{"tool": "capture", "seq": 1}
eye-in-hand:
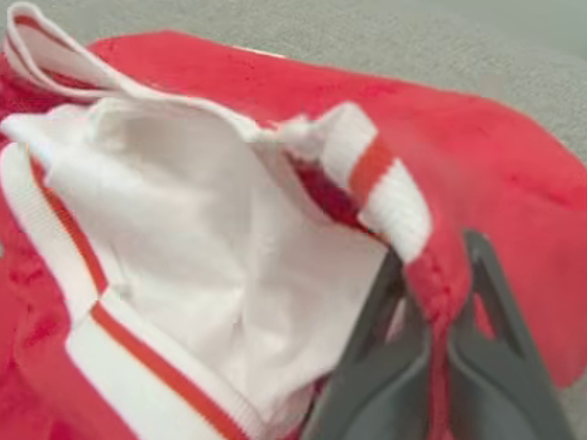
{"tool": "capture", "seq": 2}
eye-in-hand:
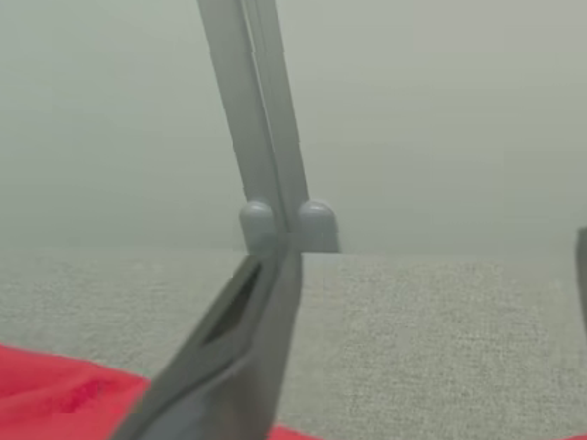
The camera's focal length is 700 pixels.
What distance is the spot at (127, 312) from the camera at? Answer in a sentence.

The depth of the spot at (127, 312) is 41.2 cm.

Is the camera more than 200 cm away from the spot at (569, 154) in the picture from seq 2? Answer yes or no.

No

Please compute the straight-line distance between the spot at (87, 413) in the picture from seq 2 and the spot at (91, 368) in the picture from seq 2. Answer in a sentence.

Going straight from the spot at (87, 413) in the picture from seq 2 to the spot at (91, 368) in the picture from seq 2 covers 3.0 cm.

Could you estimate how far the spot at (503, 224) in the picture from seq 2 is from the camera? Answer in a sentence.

The spot at (503, 224) in the picture from seq 2 lies at roughly 68.9 cm from the camera.

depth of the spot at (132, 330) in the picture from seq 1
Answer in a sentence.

The camera sees the spot at (132, 330) in the picture from seq 1 at a depth of 16.7 cm.

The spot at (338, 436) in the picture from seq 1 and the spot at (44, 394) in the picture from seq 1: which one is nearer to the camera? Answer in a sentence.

Depth-wise, of the spot at (338, 436) in the picture from seq 1 and the spot at (44, 394) in the picture from seq 1, the nearer is the spot at (338, 436) in the picture from seq 1.

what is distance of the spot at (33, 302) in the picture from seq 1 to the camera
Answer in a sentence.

The estimated depth of the spot at (33, 302) in the picture from seq 1 from the camera is 20.5 cm.

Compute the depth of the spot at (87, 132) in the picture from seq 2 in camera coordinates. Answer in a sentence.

As far as I can tell, the spot at (87, 132) in the picture from seq 2 is 78.9 cm from the camera.

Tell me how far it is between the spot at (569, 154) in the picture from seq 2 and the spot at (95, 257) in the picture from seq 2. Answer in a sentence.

The spot at (569, 154) in the picture from seq 2 and the spot at (95, 257) in the picture from seq 2 are 42.3 cm apart.

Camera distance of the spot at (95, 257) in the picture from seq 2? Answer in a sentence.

The estimated depth of the spot at (95, 257) in the picture from seq 2 from the camera is 48.7 cm.

